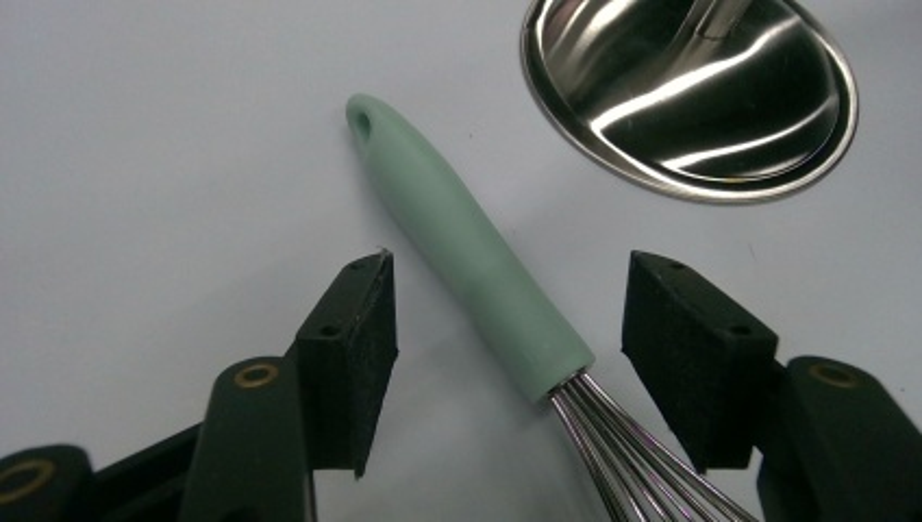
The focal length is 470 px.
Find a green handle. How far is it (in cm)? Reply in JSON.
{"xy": [540, 346], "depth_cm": 12.8}
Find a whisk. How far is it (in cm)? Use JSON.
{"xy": [651, 488], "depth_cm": 9.9}
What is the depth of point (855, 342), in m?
0.160
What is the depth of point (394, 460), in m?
0.138
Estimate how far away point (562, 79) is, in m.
0.196
